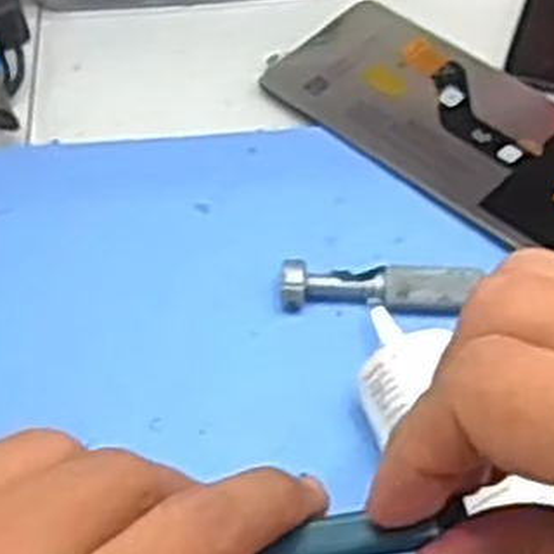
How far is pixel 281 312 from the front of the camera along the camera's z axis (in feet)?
1.461

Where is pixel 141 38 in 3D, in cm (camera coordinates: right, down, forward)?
(-6.2, -10.9, 54.0)

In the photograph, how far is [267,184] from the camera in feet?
1.566

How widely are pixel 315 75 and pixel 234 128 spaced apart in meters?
0.044

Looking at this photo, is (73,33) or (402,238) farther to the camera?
(73,33)

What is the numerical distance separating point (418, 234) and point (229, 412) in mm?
103

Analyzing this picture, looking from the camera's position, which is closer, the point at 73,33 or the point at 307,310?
the point at 307,310

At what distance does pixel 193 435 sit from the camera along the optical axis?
41.6cm

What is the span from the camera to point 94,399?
427mm

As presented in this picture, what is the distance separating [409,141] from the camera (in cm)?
48.4

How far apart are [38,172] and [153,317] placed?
0.088 m

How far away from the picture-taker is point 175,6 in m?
0.547

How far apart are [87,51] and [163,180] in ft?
0.312

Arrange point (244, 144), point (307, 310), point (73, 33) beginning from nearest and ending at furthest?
point (307, 310) → point (244, 144) → point (73, 33)

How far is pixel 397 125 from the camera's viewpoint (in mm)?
489

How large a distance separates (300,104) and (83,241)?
4.34 inches

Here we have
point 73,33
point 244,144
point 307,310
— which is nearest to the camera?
point 307,310

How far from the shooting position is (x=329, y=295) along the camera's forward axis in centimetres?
43.4

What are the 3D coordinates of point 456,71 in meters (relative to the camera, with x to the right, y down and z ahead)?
(0.075, -0.086, 0.503)

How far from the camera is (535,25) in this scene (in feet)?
1.709

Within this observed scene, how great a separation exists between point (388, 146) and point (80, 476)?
0.258 meters

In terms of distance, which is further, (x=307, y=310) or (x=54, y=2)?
(x=54, y=2)

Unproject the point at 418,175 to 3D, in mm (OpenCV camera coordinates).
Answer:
(56, -40, 474)
